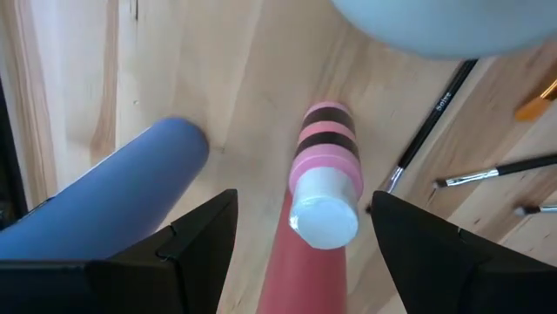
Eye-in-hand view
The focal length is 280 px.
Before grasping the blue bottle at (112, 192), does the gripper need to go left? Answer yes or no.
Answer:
Yes.
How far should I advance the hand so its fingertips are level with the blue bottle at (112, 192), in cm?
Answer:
About 2.5 centimeters.
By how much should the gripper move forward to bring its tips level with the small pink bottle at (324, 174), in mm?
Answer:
7 millimeters in the pointing direction.
